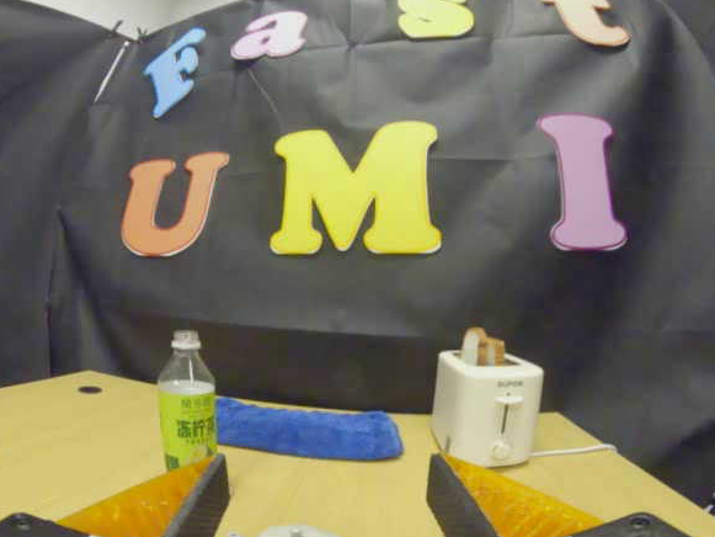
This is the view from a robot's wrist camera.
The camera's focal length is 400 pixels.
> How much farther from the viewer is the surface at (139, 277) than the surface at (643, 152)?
By about 283 mm.
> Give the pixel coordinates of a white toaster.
(485, 407)
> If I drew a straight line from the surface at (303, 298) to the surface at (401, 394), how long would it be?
I'd say 300 mm.
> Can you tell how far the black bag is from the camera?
I don't see a black bag.
